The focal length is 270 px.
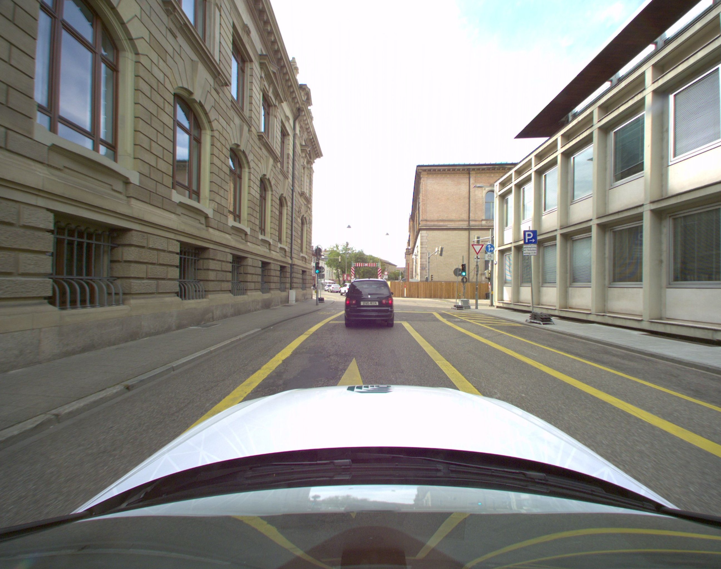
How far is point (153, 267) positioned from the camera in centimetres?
719

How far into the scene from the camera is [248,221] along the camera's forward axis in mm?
13286

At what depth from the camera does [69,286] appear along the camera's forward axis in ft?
17.3

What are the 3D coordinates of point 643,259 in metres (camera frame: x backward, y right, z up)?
(-8.66, 8.91, 0.74)

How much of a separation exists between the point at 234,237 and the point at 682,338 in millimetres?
15882

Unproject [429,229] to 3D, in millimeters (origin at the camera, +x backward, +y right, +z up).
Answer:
(-37974, 8928, 7414)

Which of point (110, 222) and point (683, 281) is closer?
point (110, 222)

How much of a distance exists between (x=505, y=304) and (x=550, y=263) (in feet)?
14.2

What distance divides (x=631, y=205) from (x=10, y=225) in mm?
15908

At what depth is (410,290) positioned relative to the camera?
1306 inches

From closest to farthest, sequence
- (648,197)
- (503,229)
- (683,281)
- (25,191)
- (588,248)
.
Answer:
1. (25,191)
2. (683,281)
3. (648,197)
4. (588,248)
5. (503,229)

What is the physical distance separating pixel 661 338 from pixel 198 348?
12229mm

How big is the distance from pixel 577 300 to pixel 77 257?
54.2 feet

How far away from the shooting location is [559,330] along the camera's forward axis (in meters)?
9.29

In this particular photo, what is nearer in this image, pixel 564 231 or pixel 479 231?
pixel 564 231

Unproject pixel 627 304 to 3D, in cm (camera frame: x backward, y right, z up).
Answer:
(-954, 927, -75)

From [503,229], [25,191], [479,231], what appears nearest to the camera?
[25,191]

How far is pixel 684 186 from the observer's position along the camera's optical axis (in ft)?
25.8

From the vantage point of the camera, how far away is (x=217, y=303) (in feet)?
33.5

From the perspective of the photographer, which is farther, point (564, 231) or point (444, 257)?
point (444, 257)

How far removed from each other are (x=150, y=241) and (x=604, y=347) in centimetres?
1202

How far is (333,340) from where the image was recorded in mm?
7295

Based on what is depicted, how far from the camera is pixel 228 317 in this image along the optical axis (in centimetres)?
1104
